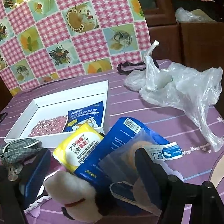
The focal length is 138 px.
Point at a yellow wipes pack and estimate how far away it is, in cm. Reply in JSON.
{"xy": [78, 146], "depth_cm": 17.5}
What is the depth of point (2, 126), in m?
0.473
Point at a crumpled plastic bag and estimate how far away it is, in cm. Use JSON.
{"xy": [178, 88], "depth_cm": 20.3}
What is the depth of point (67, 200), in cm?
12.8
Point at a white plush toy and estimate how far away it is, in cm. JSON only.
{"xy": [71, 193], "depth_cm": 12.8}
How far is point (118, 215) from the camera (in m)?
0.140
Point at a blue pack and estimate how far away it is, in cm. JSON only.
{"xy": [116, 144], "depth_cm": 18.8}
